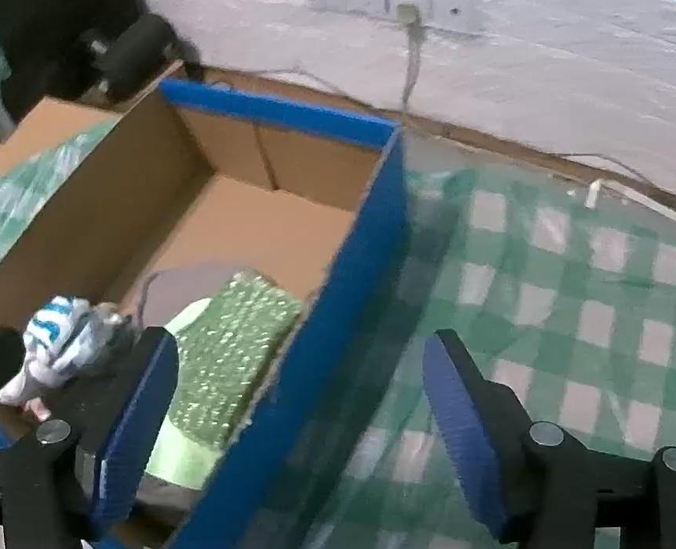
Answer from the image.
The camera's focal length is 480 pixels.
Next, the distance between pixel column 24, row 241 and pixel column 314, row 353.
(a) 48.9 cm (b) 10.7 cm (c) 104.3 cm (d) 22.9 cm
d
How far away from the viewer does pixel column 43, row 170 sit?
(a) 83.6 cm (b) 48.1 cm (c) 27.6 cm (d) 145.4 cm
b
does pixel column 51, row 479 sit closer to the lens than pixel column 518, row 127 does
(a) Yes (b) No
a
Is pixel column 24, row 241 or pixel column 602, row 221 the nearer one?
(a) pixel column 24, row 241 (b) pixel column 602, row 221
a
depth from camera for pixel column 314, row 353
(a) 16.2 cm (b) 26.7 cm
b
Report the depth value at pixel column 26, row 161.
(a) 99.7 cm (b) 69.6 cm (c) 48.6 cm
c
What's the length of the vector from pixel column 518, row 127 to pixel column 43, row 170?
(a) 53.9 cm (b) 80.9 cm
b
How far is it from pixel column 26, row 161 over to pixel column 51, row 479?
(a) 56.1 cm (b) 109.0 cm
a
